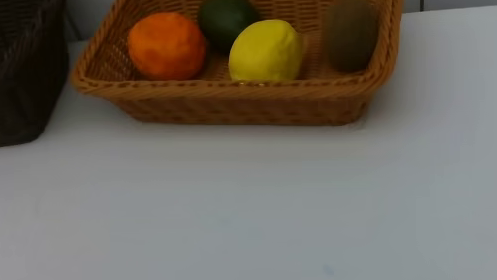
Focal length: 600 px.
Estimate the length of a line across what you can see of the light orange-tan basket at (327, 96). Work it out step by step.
Actual size ≈ 29.7 cm
Edges: (88, 46), (397, 46)
Size in pixels = 397 - 88 = 309 px
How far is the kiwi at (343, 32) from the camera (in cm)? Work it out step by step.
Actual size ≈ 5.4 cm
Edges: (322, 32), (377, 32)
Size in pixels = 377 - 322 = 55 px
Depth = focal length × actual size / size in pixels = 600 × 5.4 / 55 = 58.9 cm
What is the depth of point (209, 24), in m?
0.611
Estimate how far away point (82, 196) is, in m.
0.541
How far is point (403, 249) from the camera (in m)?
0.450
